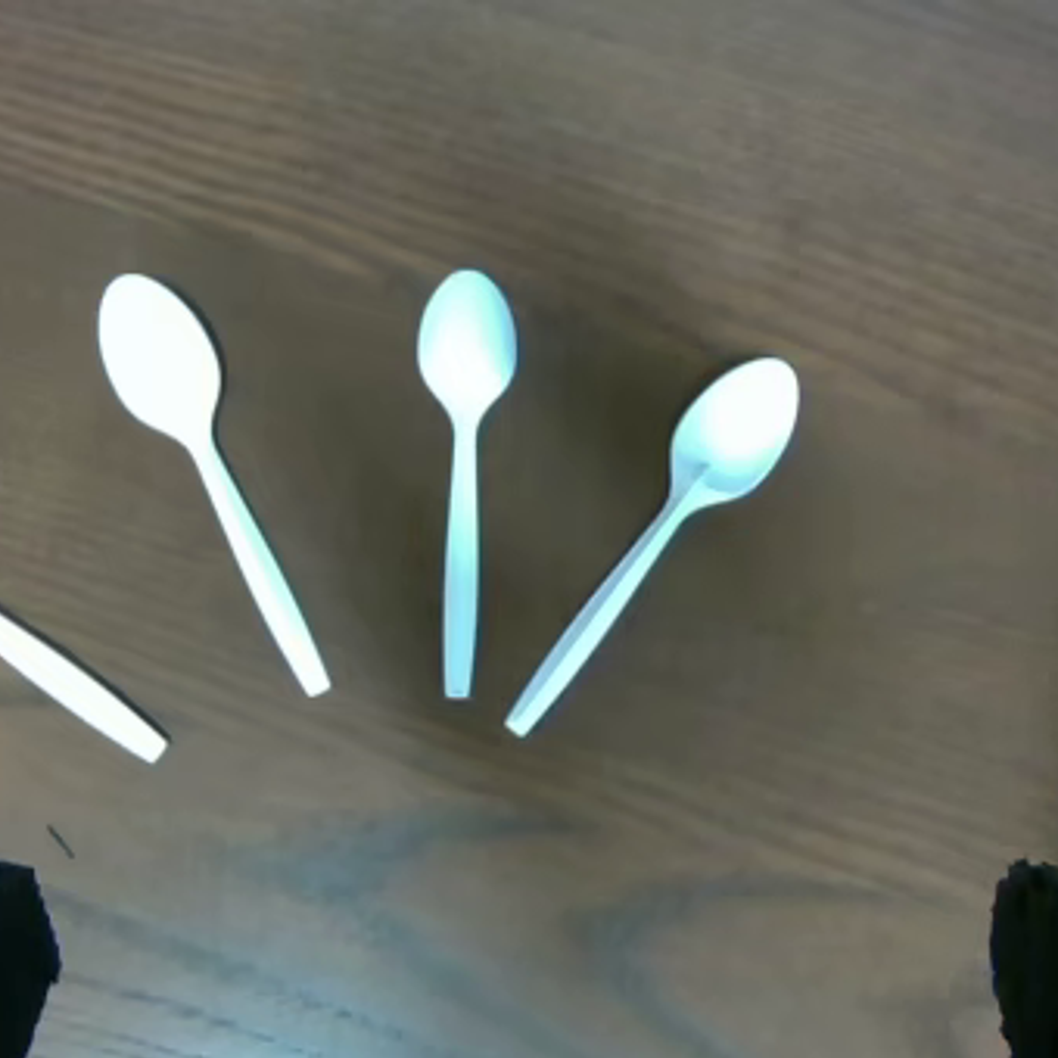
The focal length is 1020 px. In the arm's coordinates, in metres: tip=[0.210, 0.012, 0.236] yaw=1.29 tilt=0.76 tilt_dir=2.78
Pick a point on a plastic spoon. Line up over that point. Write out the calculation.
Plastic spoon: at (160, 356)
Going straight down, the gripper lands at: (443, 889)
Offset right in the image ≈ -0.107 m
Offset up in the image ≈ 0.181 m
Image right, in the arm's axes = (cos(yaw), sin(yaw)) = (cos(1.29), sin(1.29)) = (0.277, 0.961)
Image up, in the arm's axes = (-sin(yaw), cos(yaw)) = (-0.961, 0.277)
Move = offset right * image right + offset up * image up = -0.107 * (0.277, 0.961) + 0.181 * (-0.961, 0.277) = (-0.204, -0.053) m
Goal = tip + move = (0.210, 0.012) + (-0.204, -0.053) = (0.006, -0.041) m
Length of the move = sqrt((-0.204)^2 + (-0.053)^2) = 0.211 m
Lined up before the move (within 0.02 m)? 0.211 >= 0.02, so no
